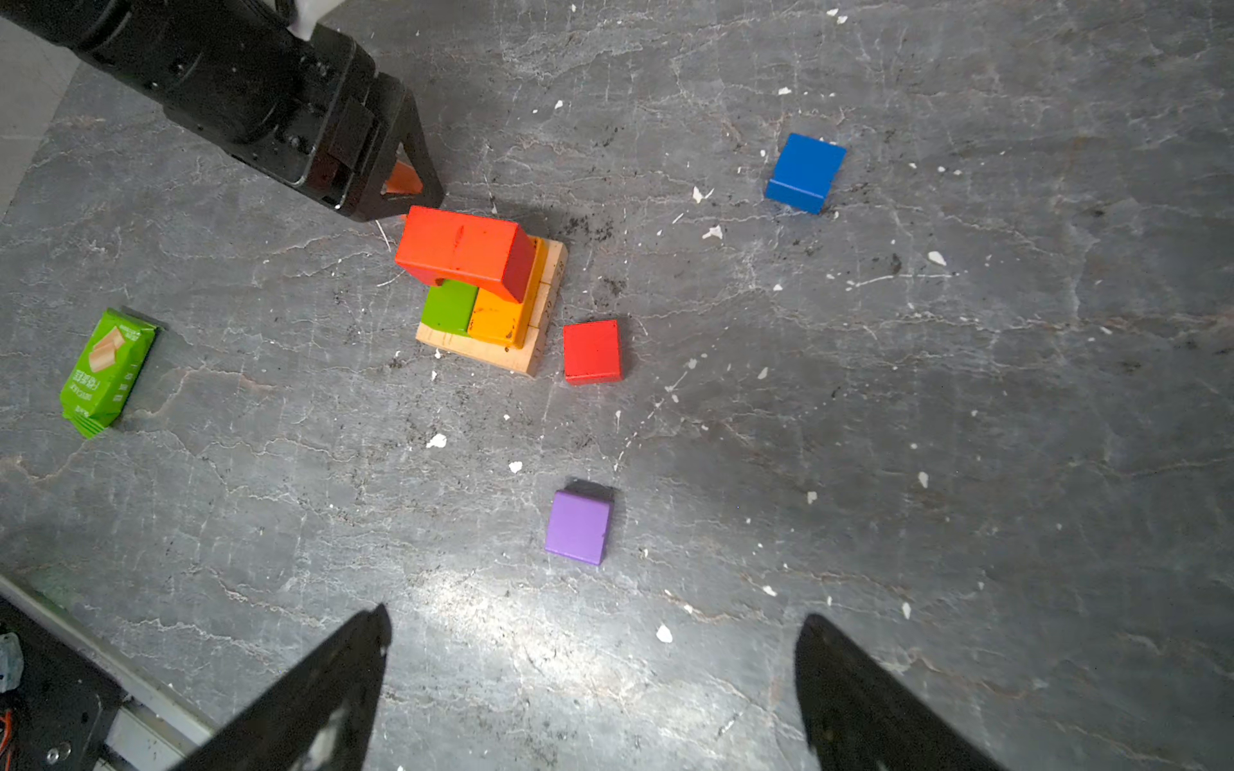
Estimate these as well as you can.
Q: Looking at this image, is the red cube located at 593,346 too wide for a gripper whose fingers open to 1.4 centimetres? True or false?
A: True.
Q: If the robot picked up the blue cube located at 812,159, which horizontal direction would it need to carry it to reach the red cube located at 593,346?
A: Left.
Q: On the image's horizontal axis, does the purple cube located at 580,515 fall left or right of the blue cube located at 812,159?
A: Left.
Q: Where is the purple cube located at 580,515 vertically in the frame compared to the red cube located at 593,346, up or down?
A: Down.
Q: If you start at the blue cube located at 812,159 and move toward the purple cube located at 580,515 in the picture, do you go down or up?
A: Down.
